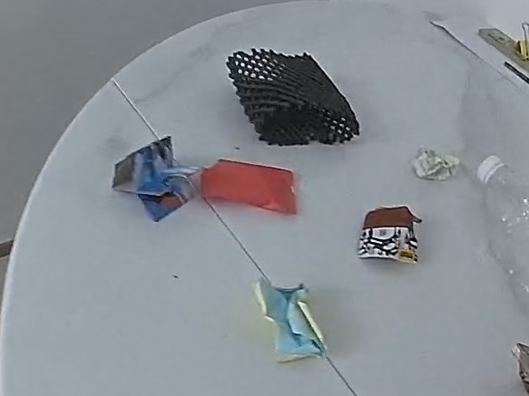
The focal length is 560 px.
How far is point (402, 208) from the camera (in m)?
0.47
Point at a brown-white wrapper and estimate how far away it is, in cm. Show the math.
Position in the image: (390, 234)
Opposite edges: (360, 232), (416, 234)
Span in pixels = sqrt((416 - 360)^2 + (234 - 232)^2) = 56 px
Physical span ≈ 4.9 cm
Distance = focal length * physical span / span in pixels = 560 * 4.9 / 56 = 49.0 cm
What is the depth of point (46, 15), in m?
0.93
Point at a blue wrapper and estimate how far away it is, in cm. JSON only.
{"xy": [152, 179], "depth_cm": 45.0}
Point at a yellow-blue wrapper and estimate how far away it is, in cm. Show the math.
Position in the image: (292, 319)
Opposite edges: (279, 286), (303, 359)
Span in pixels = sqrt((303 - 279)^2 + (359 - 286)^2) = 77 px
Physical span ≈ 5.5 cm
Distance = focal length * physical span / span in pixels = 560 * 5.5 / 77 = 40.0 cm
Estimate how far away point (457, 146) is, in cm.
61.7
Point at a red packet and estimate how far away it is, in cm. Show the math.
Position in the image: (250, 184)
Opposite edges: (197, 176), (296, 194)
Span in pixels = sqrt((296 - 197)^2 + (194 - 176)^2) = 101 px
Physical span ≈ 8.9 cm
Distance = focal length * physical span / span in pixels = 560 * 8.9 / 101 = 49.3 cm
